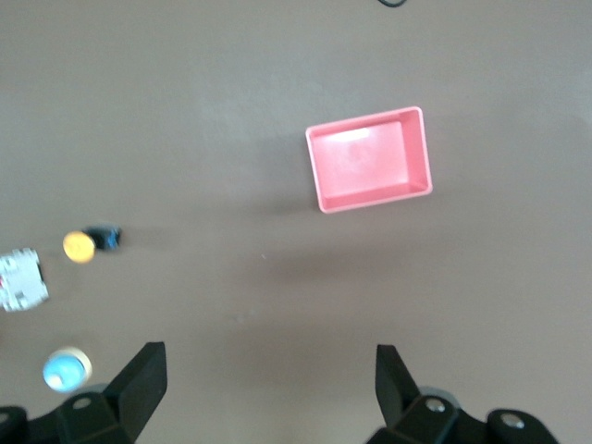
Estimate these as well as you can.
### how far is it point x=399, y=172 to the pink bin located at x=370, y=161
around 0.045 meters

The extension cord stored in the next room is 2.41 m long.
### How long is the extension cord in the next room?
2.41 m

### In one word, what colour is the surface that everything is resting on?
Grey

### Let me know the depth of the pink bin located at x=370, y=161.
around 0.517 meters

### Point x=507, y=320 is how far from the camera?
around 0.559 meters

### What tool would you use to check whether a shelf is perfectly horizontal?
A spirit level

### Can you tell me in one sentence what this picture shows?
Two black gripper fingers reach in over a plain grey surface that holds a pink rectangular container and a few small objects on the left.

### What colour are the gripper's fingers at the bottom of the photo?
Black

